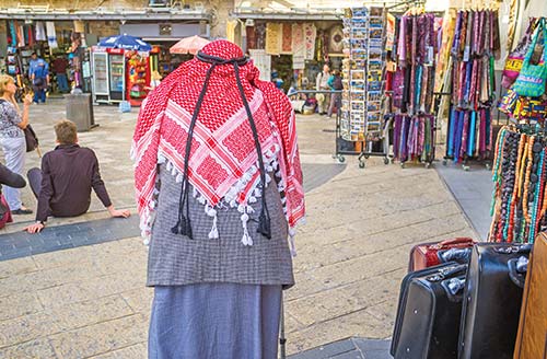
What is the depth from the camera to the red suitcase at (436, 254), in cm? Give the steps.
Opposite edges: (409, 255), (475, 243)
True size across the view ~ 32.2 cm
Size in pixels = sqrt((475 - 409)**2 + (255 - 243)**2) = 67 px
Focal length ~ 570 px
Distance from the camera = focal length * true size / size in pixels = 570 * 32.2 / 67 = 273.9 cm
